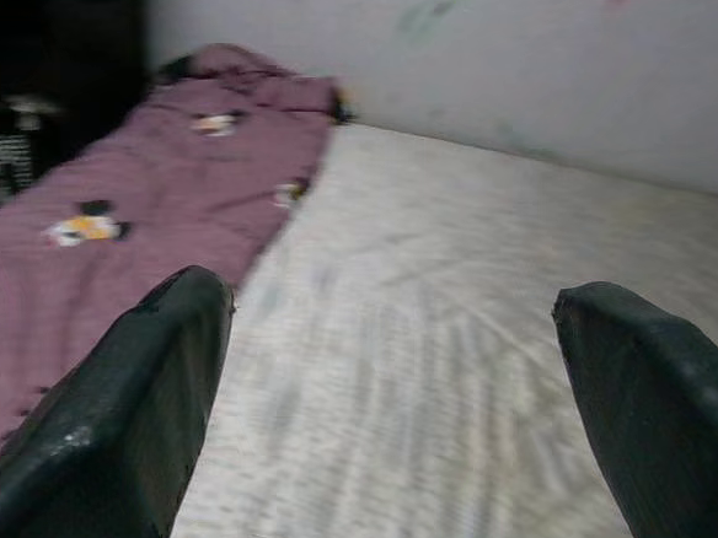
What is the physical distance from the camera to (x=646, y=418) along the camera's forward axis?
0.073 m

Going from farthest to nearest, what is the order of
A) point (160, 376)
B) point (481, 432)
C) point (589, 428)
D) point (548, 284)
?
1. point (548, 284)
2. point (481, 432)
3. point (589, 428)
4. point (160, 376)

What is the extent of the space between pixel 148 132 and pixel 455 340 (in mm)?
728

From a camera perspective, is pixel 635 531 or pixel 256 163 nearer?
pixel 635 531

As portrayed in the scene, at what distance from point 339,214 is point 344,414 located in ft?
1.471

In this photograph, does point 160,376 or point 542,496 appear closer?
point 160,376

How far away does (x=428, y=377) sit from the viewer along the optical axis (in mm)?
608

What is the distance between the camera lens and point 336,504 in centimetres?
45.7

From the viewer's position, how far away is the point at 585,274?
87.1cm

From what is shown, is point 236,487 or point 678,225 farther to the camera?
point 678,225

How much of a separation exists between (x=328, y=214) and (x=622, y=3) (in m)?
0.848

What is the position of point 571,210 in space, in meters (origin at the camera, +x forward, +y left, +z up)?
(1.088, -0.457, 0.126)

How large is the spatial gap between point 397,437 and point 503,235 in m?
0.529

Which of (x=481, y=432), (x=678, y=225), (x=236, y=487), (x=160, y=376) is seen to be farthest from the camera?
(x=678, y=225)

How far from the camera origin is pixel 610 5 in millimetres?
1140

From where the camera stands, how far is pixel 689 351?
69 millimetres

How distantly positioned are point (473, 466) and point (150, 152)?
2.550ft

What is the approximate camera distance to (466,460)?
519 mm

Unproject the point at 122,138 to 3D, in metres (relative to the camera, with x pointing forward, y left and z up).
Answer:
(0.962, 0.457, 0.252)

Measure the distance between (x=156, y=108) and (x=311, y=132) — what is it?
340 mm

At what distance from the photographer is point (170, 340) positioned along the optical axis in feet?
0.228

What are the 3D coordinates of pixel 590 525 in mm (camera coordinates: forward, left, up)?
(482, -223, -247)

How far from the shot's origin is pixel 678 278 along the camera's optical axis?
0.918 meters
